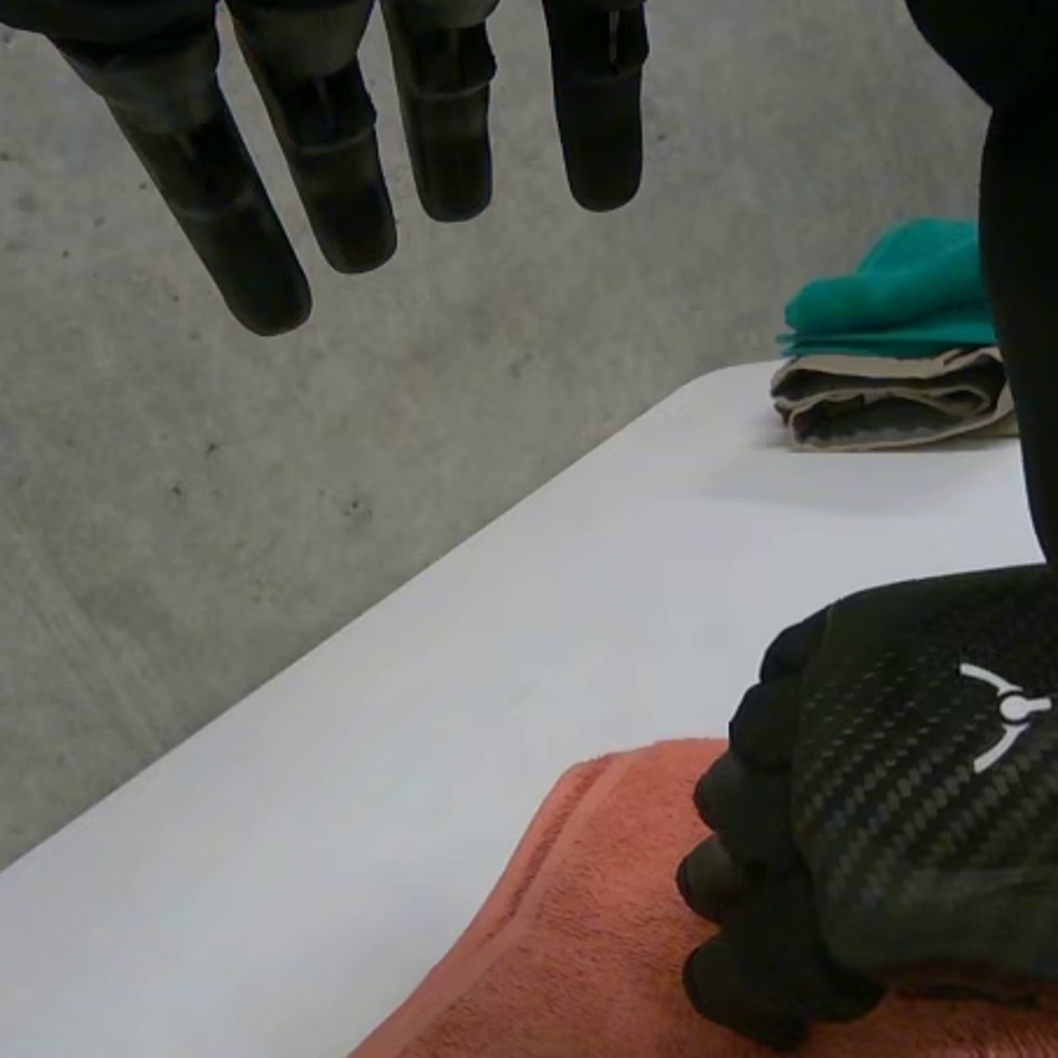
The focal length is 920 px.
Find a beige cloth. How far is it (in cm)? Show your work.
Pixel: (841, 402)
Edge pixels: (891, 359), (895, 447)
Span in the image = sqrt((895 - 891)^2 + (447 - 359)^2) = 88 px
Physical span: about 5.9 cm
Depth = focal length * physical span / span in the image = 920 * 5.9 / 88 = 61.7 cm
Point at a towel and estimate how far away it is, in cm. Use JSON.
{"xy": [888, 344], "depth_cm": 61.2}
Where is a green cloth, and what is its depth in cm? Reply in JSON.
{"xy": [914, 300], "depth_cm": 58.5}
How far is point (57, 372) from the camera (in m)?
0.58
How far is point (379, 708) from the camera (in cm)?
55.7
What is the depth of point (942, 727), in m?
0.17
